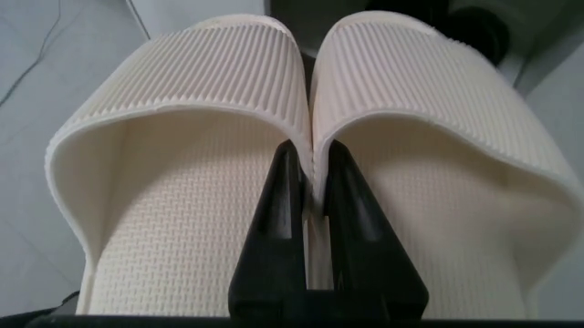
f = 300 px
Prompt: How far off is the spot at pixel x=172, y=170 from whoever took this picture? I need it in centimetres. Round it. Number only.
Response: 21

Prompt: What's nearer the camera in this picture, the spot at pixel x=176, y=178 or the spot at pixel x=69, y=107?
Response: spot at pixel x=176, y=178

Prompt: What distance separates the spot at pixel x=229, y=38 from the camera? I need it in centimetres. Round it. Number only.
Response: 18

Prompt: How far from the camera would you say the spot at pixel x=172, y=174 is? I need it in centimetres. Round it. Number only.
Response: 20

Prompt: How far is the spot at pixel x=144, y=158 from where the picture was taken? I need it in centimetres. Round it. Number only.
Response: 20

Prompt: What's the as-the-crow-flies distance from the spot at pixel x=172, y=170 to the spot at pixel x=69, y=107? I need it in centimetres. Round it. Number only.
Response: 90

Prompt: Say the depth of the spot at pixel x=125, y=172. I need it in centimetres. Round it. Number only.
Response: 20

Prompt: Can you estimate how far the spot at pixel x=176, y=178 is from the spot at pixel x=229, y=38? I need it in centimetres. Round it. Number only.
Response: 10

